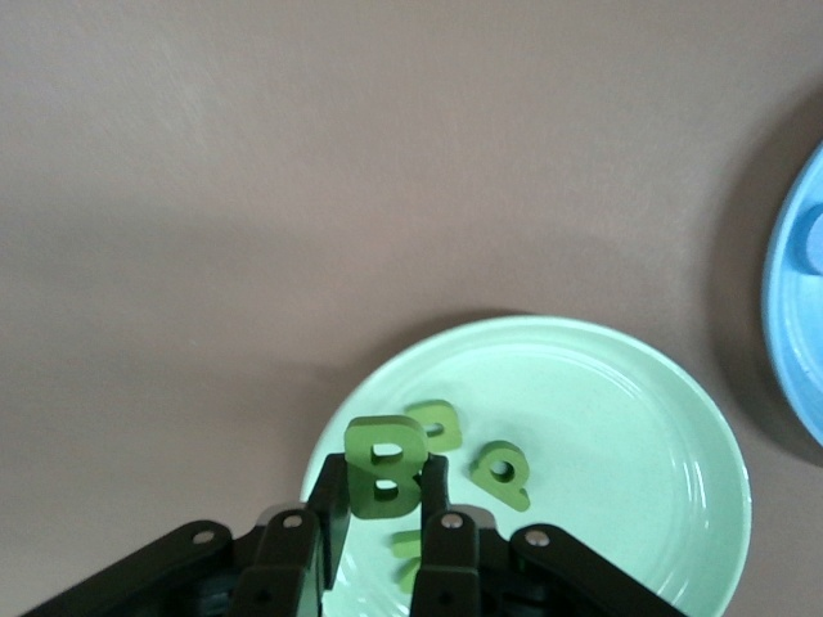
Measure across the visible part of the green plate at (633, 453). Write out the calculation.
Actual span ≈ 17.7 cm
Edges: (360, 384), (750, 503)
Span in pixels = √((750 - 360)² + (503 - 384)²) = 408 px
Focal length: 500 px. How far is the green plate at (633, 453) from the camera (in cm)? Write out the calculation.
Distance from the camera = focal length · actual span / span in pixels = 500 · 17.7 / 408 = 21.7 cm
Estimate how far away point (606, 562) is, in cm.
10.2
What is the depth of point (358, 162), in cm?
21.8
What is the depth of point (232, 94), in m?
0.214
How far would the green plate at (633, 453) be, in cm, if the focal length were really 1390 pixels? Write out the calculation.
Distance from the camera = focal length · actual span / span in pixels = 1390 · 17.7 / 408 = 60.3 cm
